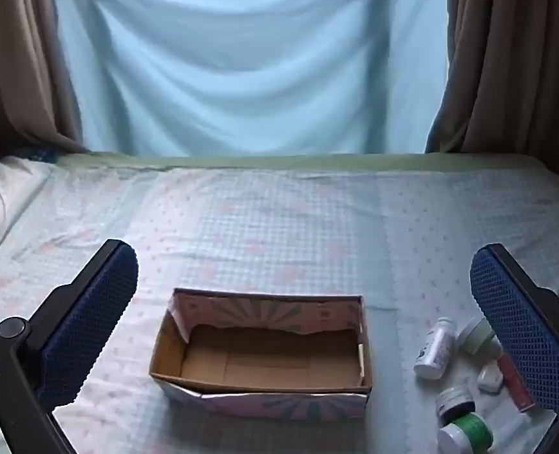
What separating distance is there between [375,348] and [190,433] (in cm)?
33.7

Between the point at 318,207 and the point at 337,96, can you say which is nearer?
the point at 318,207

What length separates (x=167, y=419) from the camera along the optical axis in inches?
22.79

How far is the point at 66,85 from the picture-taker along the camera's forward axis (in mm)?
1174

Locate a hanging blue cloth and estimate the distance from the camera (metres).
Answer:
(248, 41), 1.097 metres

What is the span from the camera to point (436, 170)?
3.207 ft

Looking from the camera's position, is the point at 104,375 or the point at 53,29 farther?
the point at 53,29

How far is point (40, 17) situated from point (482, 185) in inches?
54.61

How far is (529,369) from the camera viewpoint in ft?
0.27

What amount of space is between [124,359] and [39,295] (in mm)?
286

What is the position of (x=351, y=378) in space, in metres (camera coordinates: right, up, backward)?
(0.111, -0.255, -0.616)

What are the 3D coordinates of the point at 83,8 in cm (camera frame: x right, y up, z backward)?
(-68.5, 69.0, -107.0)

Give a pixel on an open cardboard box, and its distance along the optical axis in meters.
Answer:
(265, 357), 0.662 meters

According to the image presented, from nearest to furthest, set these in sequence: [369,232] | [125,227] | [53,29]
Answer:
[369,232], [125,227], [53,29]

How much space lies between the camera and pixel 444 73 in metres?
1.09

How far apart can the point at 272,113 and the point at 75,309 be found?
1222mm

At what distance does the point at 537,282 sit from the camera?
2.219 ft

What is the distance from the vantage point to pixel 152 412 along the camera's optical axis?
1.935ft

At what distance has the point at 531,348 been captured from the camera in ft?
0.27
